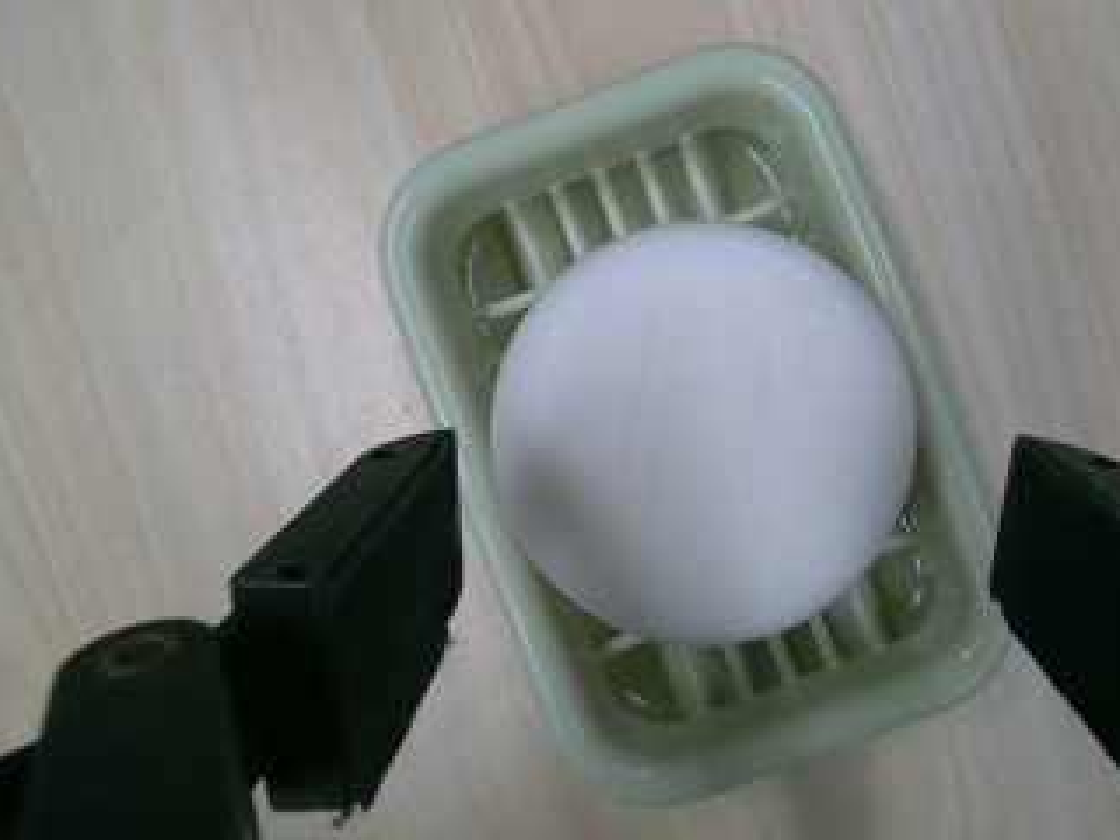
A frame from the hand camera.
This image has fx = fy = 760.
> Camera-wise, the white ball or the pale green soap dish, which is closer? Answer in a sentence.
From the camera's viewpoint, the closer of the white ball and the pale green soap dish is the white ball.
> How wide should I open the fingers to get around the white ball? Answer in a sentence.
The white ball measures 0.064 m across.
